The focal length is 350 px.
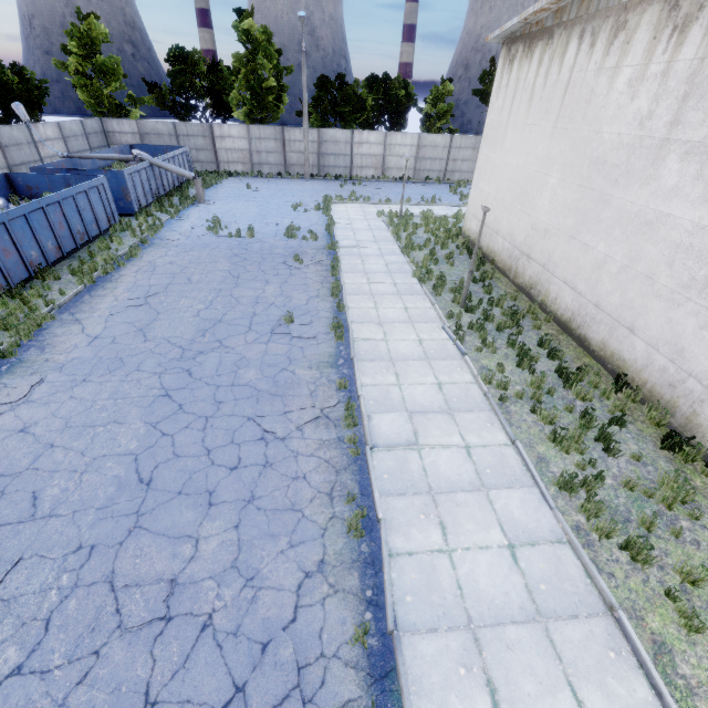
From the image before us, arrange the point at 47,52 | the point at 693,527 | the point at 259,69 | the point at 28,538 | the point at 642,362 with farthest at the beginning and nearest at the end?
the point at 47,52
the point at 259,69
the point at 642,362
the point at 693,527
the point at 28,538

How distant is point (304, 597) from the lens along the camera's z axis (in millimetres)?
4930

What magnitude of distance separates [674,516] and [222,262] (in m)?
15.4

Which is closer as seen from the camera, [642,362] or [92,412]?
[92,412]

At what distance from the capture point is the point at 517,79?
13648mm

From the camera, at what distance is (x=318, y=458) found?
6.86 metres

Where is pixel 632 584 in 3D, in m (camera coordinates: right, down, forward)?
(4.14, 3.43, 5.26)

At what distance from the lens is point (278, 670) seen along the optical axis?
4.25 meters

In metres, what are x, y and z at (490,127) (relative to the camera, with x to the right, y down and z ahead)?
(6.09, -10.08, 15.77)

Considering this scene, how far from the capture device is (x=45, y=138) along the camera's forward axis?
2234 centimetres

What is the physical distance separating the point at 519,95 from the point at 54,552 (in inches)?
735

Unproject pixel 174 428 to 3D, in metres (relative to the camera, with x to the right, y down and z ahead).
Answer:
(-3.71, 1.54, 7.30)

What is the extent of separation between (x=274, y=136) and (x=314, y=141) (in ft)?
11.0

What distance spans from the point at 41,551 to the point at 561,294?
45.0ft

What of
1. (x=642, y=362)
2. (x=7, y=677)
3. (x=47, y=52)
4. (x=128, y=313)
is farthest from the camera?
(x=47, y=52)

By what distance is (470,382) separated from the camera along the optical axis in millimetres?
8984

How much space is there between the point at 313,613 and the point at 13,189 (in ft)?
73.7

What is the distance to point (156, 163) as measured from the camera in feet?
68.2

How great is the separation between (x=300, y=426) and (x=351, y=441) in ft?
3.79

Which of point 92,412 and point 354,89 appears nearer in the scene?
point 92,412

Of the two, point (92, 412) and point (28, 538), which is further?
point (92, 412)

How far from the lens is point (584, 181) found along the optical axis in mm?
10312

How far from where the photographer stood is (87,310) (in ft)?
36.2
